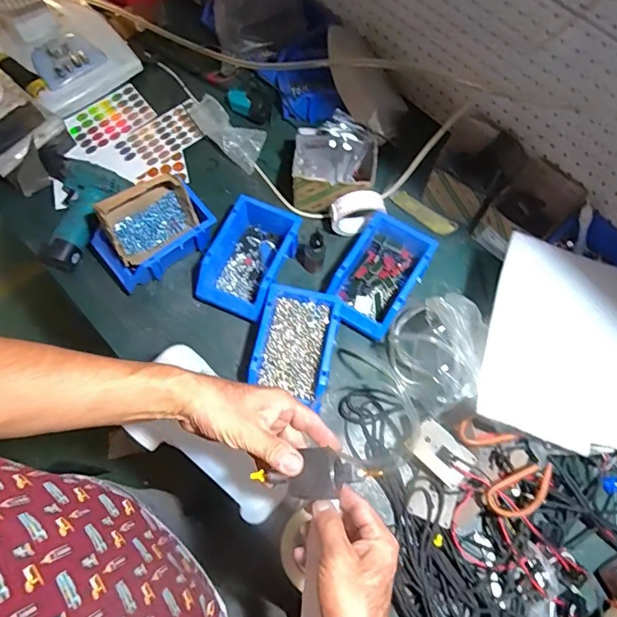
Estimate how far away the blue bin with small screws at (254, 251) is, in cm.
79.1
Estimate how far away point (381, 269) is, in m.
0.75
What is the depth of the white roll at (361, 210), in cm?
81.0
